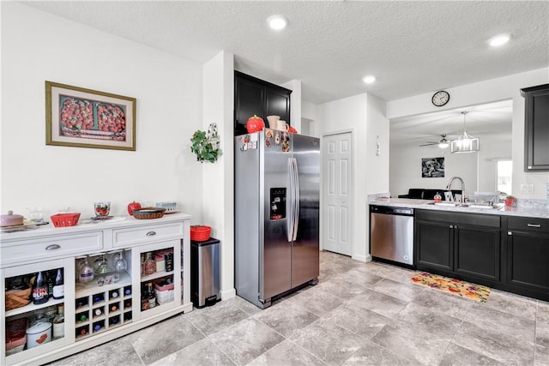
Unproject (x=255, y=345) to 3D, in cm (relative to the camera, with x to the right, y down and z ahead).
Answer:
(-15, 129, 208)

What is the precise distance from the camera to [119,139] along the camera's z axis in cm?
258

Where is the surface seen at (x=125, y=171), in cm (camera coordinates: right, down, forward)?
(-149, -12, 262)

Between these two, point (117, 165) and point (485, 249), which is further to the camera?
point (485, 249)

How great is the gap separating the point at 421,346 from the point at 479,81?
355 cm

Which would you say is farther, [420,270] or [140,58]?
[420,270]

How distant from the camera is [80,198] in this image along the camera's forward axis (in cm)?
236

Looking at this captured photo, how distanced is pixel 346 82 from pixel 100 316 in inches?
153

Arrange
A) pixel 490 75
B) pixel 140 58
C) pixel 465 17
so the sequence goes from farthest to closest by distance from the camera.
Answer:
1. pixel 490 75
2. pixel 140 58
3. pixel 465 17

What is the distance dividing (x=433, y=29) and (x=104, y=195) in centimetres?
343

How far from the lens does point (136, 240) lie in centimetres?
228

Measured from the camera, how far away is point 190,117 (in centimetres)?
309

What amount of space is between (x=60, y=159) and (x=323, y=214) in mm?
3889

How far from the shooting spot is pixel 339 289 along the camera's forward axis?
10.3 ft

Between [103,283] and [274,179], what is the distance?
176 cm

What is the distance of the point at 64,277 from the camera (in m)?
1.94

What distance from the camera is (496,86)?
3529 mm

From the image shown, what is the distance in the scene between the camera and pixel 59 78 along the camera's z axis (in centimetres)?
227

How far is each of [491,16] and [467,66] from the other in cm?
110

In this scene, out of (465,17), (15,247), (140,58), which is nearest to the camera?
(15,247)

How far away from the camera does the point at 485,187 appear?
8.09 meters

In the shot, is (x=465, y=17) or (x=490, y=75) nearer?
(x=465, y=17)

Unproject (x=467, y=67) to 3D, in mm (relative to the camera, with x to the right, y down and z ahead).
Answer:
(2341, -1408, 3188)
